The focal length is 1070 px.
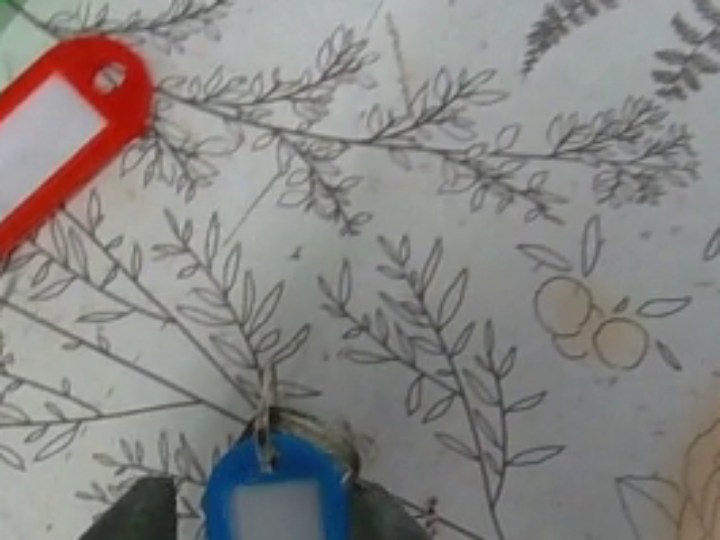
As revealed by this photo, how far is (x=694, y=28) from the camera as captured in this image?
0.593 feet

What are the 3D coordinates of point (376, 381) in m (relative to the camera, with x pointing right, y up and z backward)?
(0.002, -0.018, -0.168)

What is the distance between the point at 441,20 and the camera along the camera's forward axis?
182 mm

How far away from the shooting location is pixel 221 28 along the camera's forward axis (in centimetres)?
18.3

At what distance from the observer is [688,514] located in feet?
0.533

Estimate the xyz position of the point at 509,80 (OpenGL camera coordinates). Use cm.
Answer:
(2.4, 3.0, -18.0)

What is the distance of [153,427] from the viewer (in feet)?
0.548

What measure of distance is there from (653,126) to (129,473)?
100 mm

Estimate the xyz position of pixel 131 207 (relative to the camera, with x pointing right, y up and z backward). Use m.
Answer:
(-0.038, 0.010, -0.176)

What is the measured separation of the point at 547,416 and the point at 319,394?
0.116 ft

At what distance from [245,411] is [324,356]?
1.5cm

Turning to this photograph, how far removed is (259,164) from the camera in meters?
0.177

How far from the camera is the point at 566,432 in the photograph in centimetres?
16.6

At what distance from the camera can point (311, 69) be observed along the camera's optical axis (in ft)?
0.593

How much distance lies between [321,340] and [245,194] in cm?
2.8

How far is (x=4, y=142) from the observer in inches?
6.90
